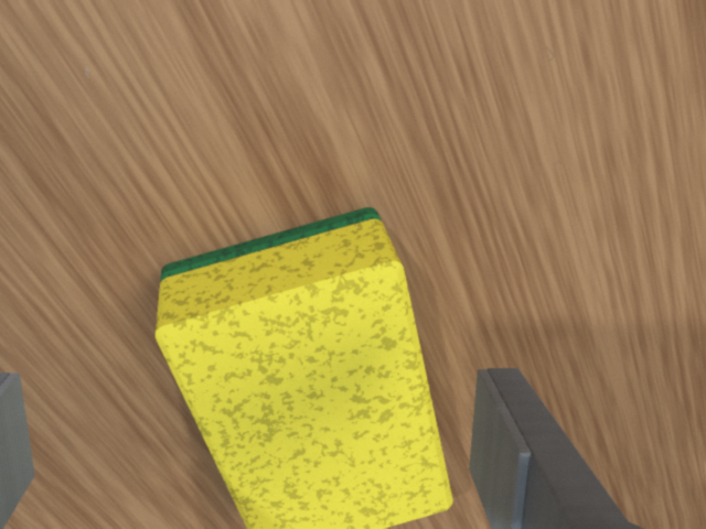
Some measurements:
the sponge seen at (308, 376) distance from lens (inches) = 7.0
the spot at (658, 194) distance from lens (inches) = 8.2
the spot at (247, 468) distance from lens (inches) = 7.6
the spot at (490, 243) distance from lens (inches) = 8.1
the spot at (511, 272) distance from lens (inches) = 8.4
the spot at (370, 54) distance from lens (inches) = 6.7
